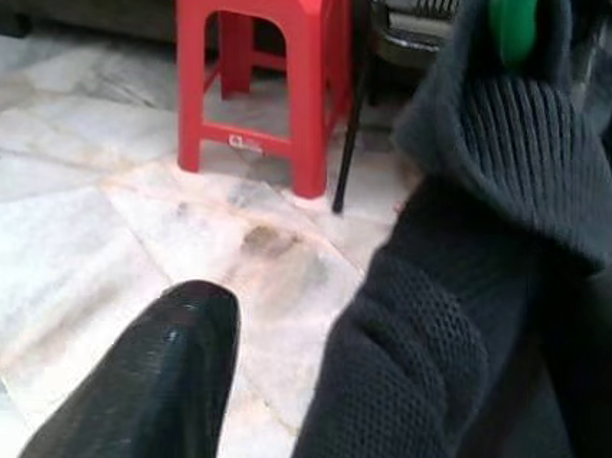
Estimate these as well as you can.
Depth estimate for point (x=294, y=54), please.
Answer: 1160 mm
Estimate how far from the lens point (x=291, y=383) is.
Answer: 997 mm
Tell me the distance from the viewpoint to point (x=85, y=323).
Answer: 1037 mm
how far between point (x=85, y=323) and point (x=294, y=54)
Answer: 634 mm
Taking point (x=452, y=275) as the closer one, how much farther is point (x=82, y=265)?
Answer: 1049 mm
